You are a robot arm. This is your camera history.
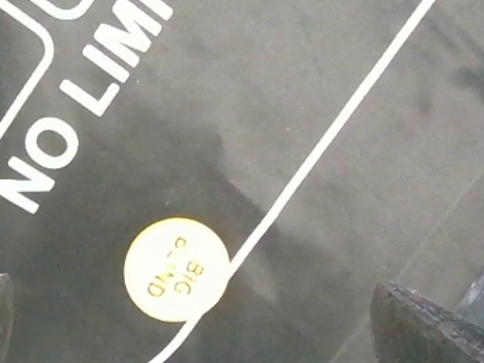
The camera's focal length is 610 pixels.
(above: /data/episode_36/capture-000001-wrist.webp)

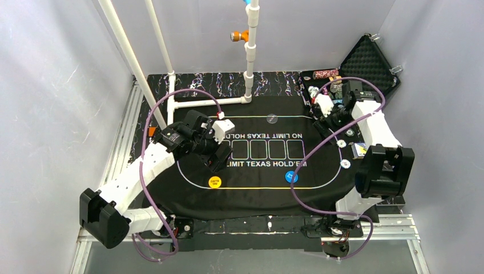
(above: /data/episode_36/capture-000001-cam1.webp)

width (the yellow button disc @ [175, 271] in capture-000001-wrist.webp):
51 millimetres
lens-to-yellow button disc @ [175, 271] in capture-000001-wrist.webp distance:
294 millimetres
